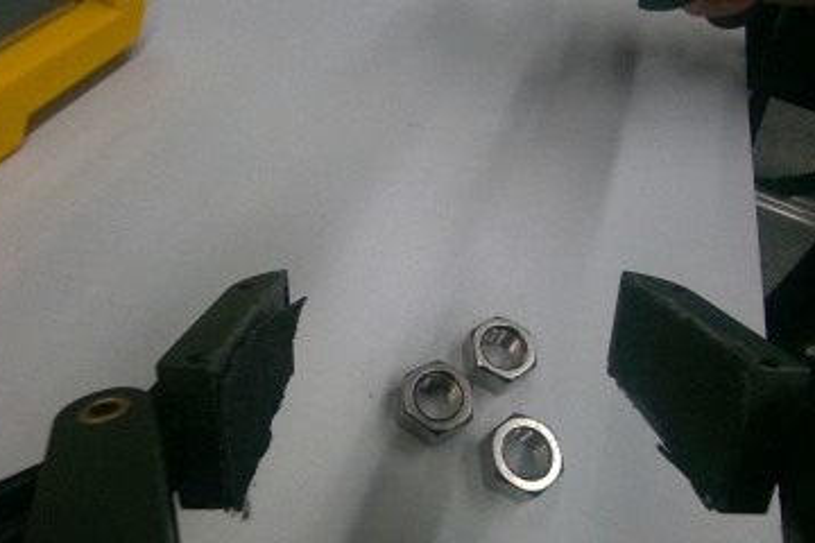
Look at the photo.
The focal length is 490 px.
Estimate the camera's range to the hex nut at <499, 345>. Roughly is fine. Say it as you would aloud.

Sixteen centimetres.

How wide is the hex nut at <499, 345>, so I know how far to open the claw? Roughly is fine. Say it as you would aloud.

Two centimetres.

